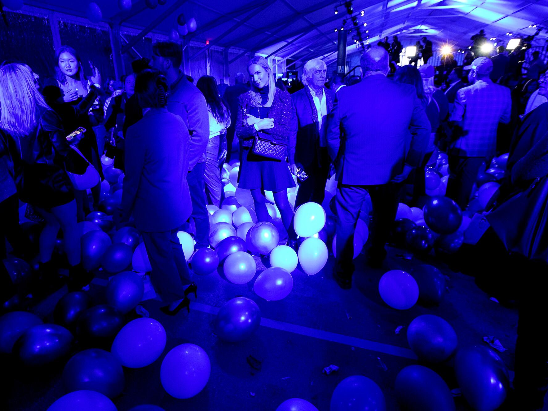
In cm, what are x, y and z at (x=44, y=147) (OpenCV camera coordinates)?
(-155, -39, 207)

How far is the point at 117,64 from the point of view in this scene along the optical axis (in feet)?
28.6

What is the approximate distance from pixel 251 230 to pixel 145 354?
1.34 metres

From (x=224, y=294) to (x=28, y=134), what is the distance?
181 cm

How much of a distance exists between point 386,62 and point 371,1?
38.9 feet

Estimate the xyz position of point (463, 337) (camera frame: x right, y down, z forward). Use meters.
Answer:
(1.31, 0.91, 2.11)

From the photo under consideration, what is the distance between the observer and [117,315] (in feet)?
6.39

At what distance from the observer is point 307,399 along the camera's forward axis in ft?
5.52

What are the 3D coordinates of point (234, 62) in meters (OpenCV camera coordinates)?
(-1.93, -7.00, 14.94)

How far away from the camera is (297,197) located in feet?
11.6

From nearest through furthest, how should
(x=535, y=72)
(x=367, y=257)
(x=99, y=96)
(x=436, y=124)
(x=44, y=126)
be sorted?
1. (x=44, y=126)
2. (x=367, y=257)
3. (x=436, y=124)
4. (x=99, y=96)
5. (x=535, y=72)

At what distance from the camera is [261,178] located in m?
2.80

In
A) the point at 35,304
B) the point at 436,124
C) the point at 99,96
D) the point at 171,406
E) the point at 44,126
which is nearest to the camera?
the point at 171,406

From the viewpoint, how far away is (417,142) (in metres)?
2.40

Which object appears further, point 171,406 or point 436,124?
point 436,124

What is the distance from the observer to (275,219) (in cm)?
329

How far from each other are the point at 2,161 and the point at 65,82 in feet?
5.70

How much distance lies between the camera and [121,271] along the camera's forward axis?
2.79m

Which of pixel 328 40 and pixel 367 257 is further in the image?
pixel 328 40

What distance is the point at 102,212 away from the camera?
12.3 ft

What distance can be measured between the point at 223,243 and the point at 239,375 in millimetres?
1224

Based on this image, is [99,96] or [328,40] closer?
[99,96]

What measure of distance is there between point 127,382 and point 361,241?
2100 millimetres
